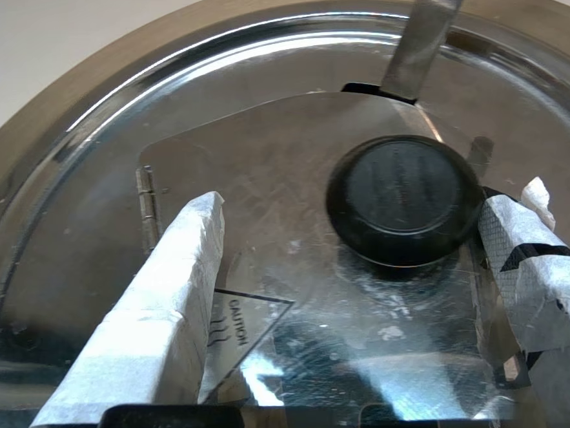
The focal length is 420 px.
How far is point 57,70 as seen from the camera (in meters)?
0.209

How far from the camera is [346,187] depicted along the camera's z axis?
11.2cm

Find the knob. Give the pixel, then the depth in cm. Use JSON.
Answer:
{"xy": [403, 196], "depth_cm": 10.7}

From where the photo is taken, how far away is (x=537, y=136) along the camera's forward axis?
13.7cm

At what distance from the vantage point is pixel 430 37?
14.4cm

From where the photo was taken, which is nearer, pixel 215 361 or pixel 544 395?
pixel 544 395

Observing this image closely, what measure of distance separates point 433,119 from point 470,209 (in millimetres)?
55

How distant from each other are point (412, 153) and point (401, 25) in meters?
0.086

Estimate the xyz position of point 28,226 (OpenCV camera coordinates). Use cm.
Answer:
(-9.6, 0.5, 16.4)

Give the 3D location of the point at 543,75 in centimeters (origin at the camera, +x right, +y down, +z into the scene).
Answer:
(9.4, -5.1, 14.4)

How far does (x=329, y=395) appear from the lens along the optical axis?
0.103 m

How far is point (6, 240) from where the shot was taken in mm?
161

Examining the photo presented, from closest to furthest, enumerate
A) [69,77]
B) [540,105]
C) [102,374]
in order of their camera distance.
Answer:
[102,374]
[540,105]
[69,77]

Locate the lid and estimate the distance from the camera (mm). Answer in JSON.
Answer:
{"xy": [290, 148], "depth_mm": 146}

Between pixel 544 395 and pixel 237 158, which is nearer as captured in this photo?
pixel 544 395

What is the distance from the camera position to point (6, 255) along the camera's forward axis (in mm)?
158

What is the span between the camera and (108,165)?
0.561 feet

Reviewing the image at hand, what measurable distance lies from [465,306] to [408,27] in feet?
0.323

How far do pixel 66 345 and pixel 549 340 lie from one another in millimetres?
133
